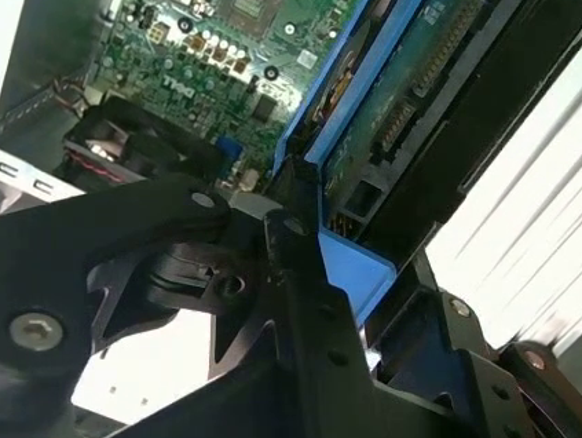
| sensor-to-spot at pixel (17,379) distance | 6.2 centimeters |
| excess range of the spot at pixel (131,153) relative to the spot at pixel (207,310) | 25.5 centimeters |
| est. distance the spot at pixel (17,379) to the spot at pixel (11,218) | 2.6 centimeters |
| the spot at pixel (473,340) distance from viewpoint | 11.0 centimeters |
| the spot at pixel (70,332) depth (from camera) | 7.0 centimeters |
